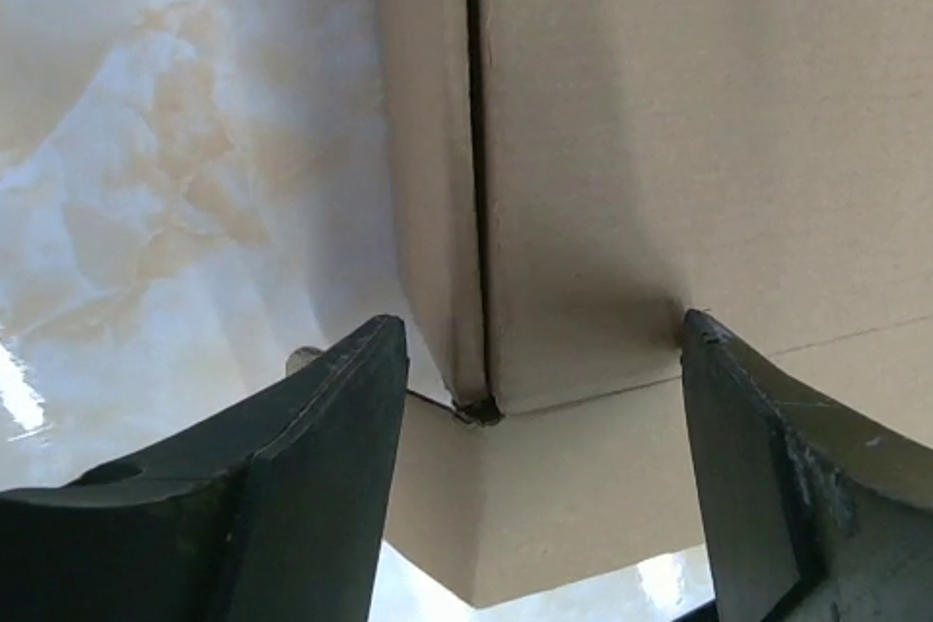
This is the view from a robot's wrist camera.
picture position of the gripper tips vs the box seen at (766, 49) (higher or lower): lower
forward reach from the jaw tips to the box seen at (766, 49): 38 mm
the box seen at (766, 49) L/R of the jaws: right
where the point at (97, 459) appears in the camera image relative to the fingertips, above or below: below
